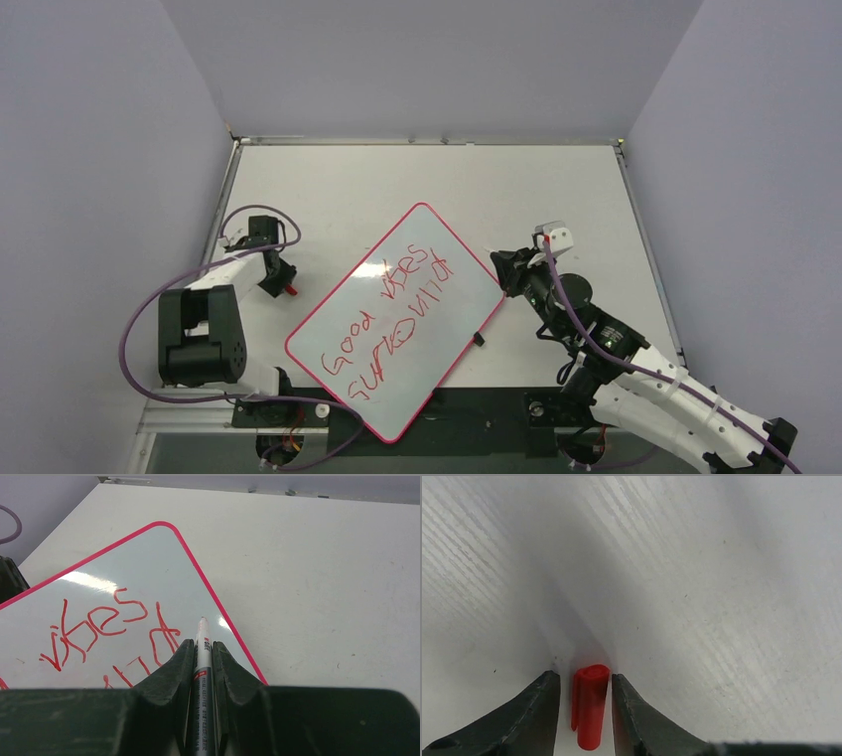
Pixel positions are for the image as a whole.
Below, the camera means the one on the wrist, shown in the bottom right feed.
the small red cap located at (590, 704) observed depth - 151 mm
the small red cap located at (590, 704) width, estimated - 15 mm
